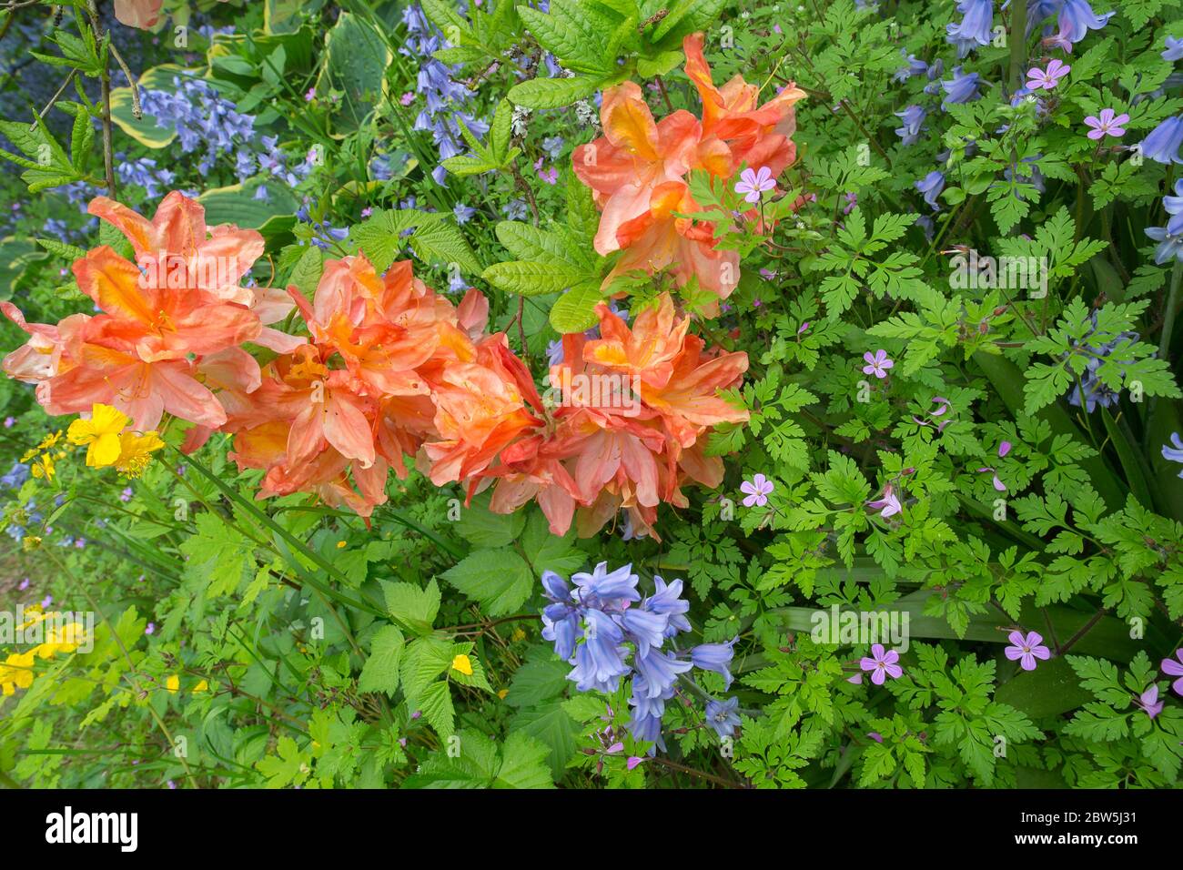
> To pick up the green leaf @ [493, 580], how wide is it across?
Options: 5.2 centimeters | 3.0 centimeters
3.0 centimeters
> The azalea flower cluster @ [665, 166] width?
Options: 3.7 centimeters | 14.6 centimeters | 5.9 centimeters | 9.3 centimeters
9.3 centimeters
